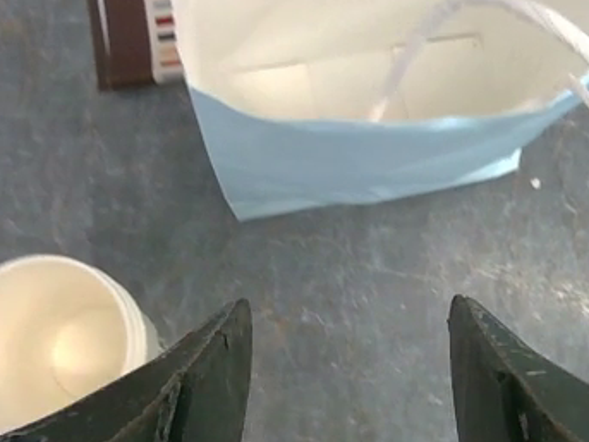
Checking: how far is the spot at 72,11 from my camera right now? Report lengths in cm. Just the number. 53.1
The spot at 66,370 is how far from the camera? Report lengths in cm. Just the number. 43.3
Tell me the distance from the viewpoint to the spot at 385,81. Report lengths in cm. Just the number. 50.4
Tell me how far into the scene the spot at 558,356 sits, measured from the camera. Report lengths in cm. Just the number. 46.1
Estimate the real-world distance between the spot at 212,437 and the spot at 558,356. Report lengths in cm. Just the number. 40.9
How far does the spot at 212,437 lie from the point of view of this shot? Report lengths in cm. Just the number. 10.9
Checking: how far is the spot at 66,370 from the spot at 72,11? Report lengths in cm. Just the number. 27.3
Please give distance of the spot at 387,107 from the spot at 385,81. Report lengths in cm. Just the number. 1.9
